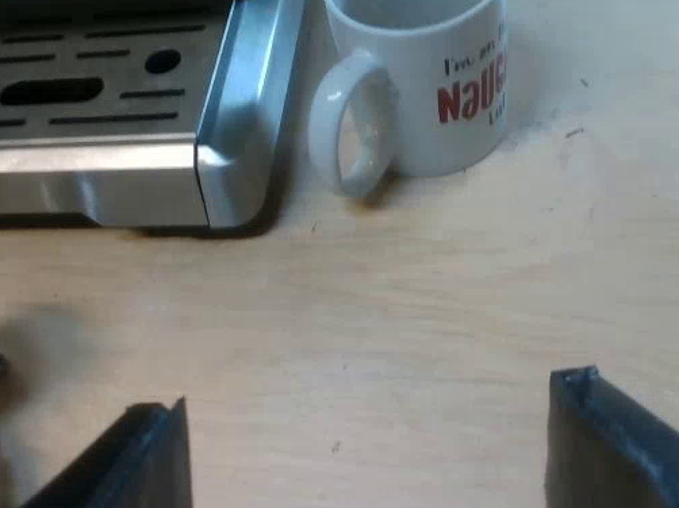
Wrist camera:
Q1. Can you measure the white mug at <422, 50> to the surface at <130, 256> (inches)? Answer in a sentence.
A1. The white mug at <422, 50> and the surface at <130, 256> are 7.2 in apart.

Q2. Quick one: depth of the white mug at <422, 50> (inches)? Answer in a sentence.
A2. Looking through the camera, the white mug at <422, 50> is about 14.1 in away.

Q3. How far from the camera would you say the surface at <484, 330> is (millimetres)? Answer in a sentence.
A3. Relative to the camera, the surface at <484, 330> sits at a depth of 367 mm.

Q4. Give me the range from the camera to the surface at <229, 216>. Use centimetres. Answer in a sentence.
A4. The estimated depth of the surface at <229, 216> from the camera is 40.2 cm.

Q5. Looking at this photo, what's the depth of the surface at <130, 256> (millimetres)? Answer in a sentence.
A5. The surface at <130, 256> lies at roughly 428 mm from the camera.

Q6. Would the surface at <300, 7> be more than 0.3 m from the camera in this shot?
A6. yep

